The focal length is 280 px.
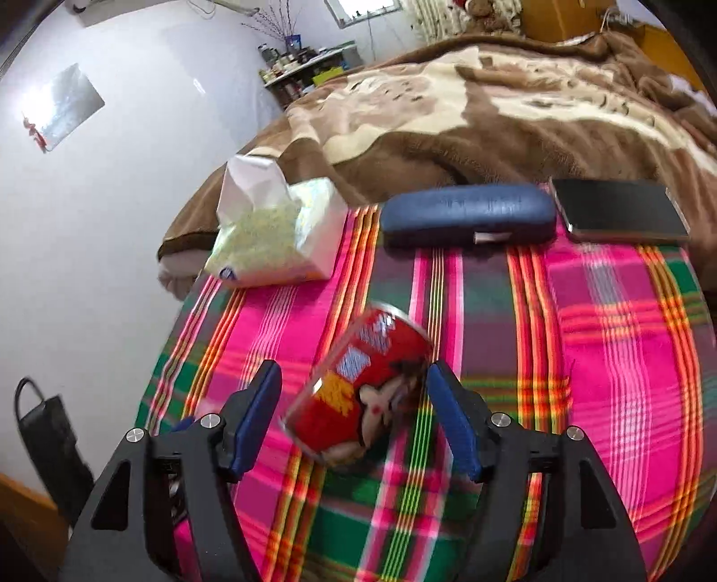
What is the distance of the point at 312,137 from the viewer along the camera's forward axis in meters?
0.54

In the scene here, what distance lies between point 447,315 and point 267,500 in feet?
0.59

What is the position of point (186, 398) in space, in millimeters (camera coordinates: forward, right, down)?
(238, -173, 106)

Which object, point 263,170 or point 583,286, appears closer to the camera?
point 583,286

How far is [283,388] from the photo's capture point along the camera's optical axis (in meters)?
0.20

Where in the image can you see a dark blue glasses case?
(466, 215)

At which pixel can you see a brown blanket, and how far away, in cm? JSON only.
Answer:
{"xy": [493, 103], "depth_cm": 42.3}

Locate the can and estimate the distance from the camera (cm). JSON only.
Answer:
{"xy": [363, 394], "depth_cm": 12.5}

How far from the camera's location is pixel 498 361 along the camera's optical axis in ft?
0.49

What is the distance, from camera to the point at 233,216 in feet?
0.86

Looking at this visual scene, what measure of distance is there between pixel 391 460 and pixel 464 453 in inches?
3.24

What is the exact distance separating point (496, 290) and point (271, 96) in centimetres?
239.4

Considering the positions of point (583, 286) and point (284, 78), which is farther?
point (284, 78)

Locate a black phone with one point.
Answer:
(621, 211)

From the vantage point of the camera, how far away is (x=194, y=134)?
1.21 meters

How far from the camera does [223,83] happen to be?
1316mm

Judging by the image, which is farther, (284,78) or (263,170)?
(284,78)

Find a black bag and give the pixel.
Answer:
(49, 443)

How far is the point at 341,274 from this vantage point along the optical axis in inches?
9.72

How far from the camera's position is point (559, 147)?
26.8cm

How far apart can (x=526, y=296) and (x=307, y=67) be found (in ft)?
7.94

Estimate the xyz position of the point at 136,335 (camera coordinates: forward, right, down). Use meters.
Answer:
(0.965, -0.970, 0.174)
